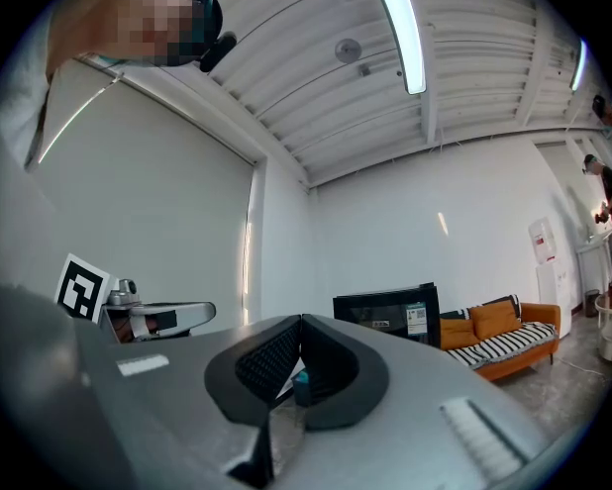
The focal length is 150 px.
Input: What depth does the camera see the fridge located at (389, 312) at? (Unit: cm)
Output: 46.9 centimeters
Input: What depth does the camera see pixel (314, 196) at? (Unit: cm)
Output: 235.5 centimeters
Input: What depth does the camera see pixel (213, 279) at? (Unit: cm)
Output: 105.8 centimeters
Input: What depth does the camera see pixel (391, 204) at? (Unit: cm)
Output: 173.9 centimeters
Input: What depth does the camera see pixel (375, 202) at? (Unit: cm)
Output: 185.7 centimeters
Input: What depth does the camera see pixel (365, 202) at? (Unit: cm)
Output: 193.3 centimeters
